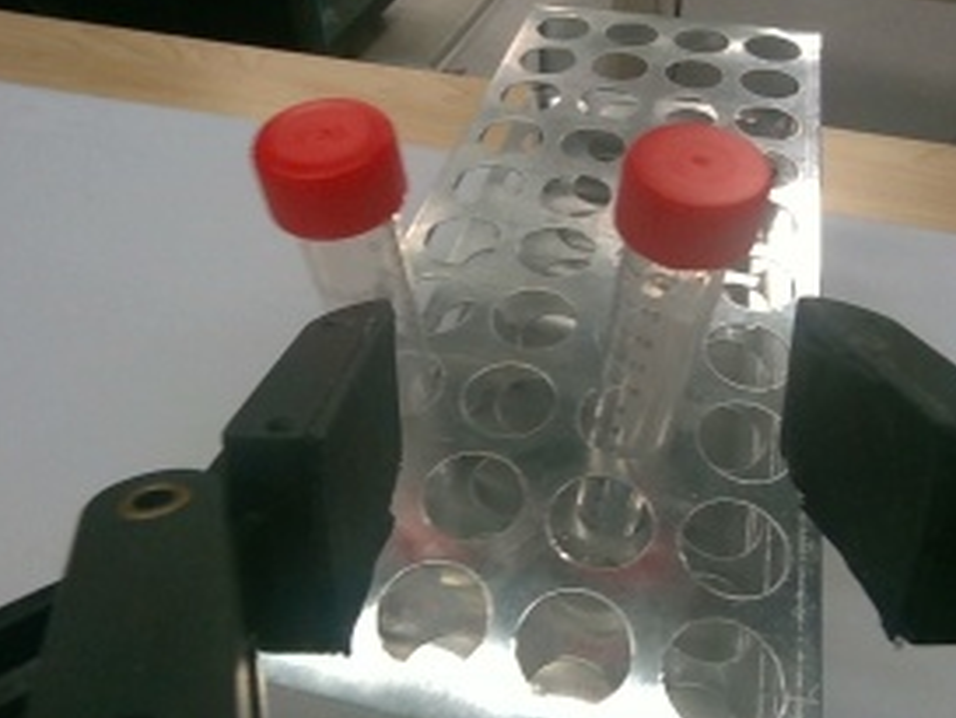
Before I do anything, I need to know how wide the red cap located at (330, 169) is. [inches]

roughly 0.7 inches

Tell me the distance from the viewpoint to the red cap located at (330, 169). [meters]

roughly 0.104 meters

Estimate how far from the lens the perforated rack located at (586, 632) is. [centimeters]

roughly 12.4 centimeters

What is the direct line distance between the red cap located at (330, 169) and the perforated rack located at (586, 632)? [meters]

roughly 0.082 meters

